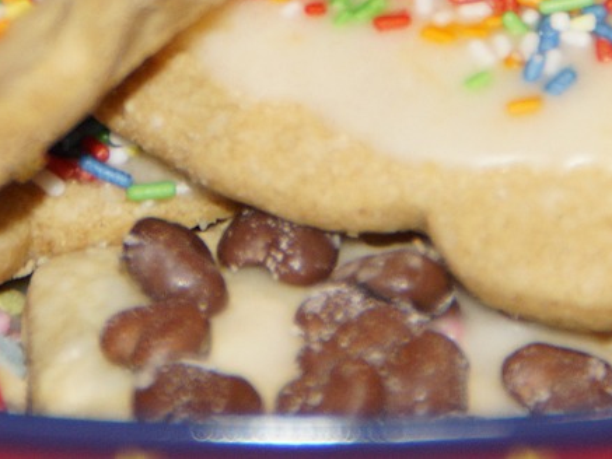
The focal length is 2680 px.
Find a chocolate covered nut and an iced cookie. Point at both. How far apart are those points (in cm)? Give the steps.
Chocolate covered nut: at (276, 248), depth ~ 26.1 cm
Iced cookie: at (538, 100), depth ~ 25.4 cm
Gap across the image ~ 2.9 cm
Depth gap = 26.1 - 25.4 = 0.7 cm
Total distance = sqrt(gap across the image**2 + depth gap**2) = sqrt(2.9**2 + 0.7**2) = 3.0 cm
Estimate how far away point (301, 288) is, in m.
0.261
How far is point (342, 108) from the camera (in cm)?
25.7
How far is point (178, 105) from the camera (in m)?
0.260
